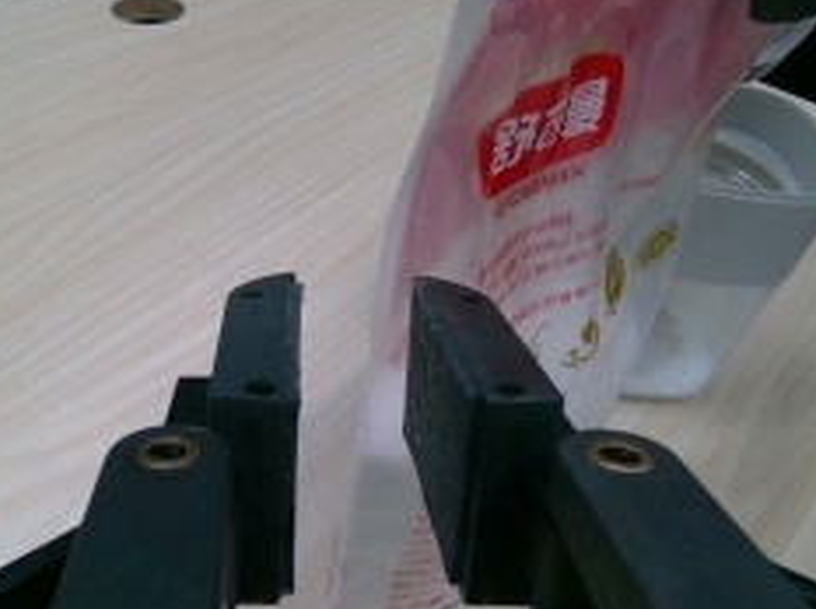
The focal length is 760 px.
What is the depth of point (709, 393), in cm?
31.6
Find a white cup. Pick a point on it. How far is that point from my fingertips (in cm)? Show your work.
Where the fingertips would meet: at (369, 393), depth ~ 11.4 cm
White cup: at (761, 211), depth ~ 23.5 cm
Ahead = object depth - fingertip depth = 23.5 - 11.4 = 12.1 cm
Right of the fingertips ~ 13.3 cm
Down from the fingertips ~ -4.9 cm
Distance = sqrt(ahead**2 + right**2 + down**2) = sqrt(12.1**2 + 13.3**2 + (-4.9)**2) = 18.6 cm
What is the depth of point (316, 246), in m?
0.362
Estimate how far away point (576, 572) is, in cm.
7.3
